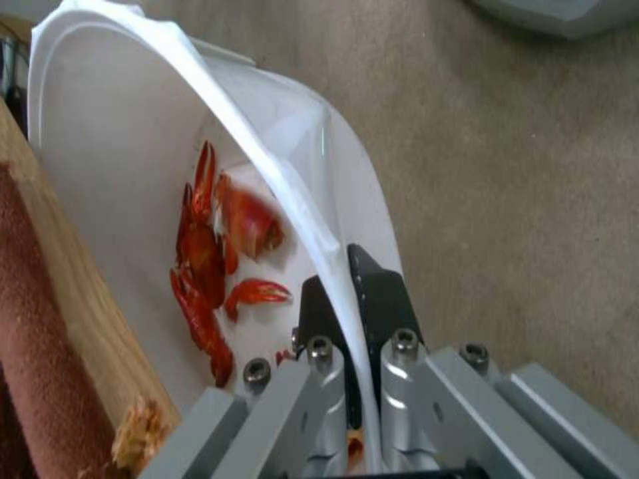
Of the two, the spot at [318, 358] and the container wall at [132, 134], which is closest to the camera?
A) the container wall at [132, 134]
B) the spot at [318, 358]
B
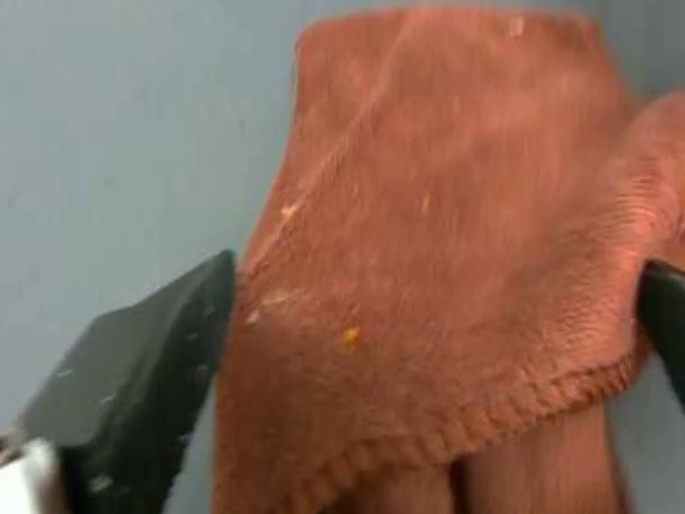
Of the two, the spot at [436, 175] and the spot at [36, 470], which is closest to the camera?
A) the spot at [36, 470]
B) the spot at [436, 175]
A
